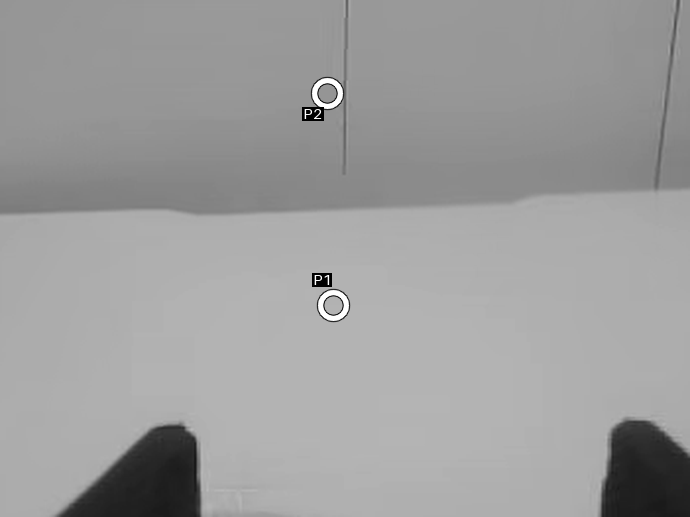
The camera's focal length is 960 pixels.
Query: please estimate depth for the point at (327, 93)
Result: approx. 101.4 cm
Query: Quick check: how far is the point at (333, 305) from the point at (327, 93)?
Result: approx. 32.5 cm
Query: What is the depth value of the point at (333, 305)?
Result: approx. 76.7 cm
